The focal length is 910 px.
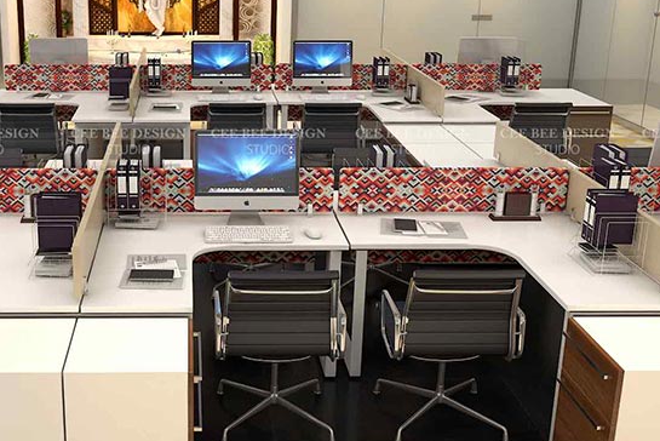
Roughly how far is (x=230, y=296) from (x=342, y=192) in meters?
1.45

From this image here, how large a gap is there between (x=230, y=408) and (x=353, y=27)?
803cm

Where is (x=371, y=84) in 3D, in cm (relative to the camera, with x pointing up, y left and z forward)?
(143, -43, 955)

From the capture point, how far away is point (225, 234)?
486cm

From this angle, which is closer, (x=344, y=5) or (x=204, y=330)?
(x=204, y=330)

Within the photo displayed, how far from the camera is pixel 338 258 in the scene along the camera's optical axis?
487cm

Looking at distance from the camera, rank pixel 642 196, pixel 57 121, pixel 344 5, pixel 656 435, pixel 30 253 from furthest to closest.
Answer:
pixel 344 5
pixel 57 121
pixel 642 196
pixel 30 253
pixel 656 435

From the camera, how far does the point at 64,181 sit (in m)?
5.00

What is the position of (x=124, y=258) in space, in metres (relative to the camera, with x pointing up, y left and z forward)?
(-0.19, 1.03, 4.50)

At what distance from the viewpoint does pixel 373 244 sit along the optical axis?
15.8 feet

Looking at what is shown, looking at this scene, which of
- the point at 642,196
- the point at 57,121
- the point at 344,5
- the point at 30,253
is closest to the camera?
the point at 30,253

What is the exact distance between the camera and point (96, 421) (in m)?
3.52

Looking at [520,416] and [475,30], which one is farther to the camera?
[475,30]

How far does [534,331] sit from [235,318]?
1896mm

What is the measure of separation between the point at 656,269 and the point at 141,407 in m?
2.55

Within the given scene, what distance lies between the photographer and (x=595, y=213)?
4682 millimetres

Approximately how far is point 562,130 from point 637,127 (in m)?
2.95

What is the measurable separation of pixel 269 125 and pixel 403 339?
16.0 feet

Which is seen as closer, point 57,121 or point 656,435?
point 656,435

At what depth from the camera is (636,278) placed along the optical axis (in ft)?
14.8

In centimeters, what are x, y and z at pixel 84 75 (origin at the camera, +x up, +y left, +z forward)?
(145, 247, 899)

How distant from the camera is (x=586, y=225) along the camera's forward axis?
4808mm

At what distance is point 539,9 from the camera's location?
12.1 m
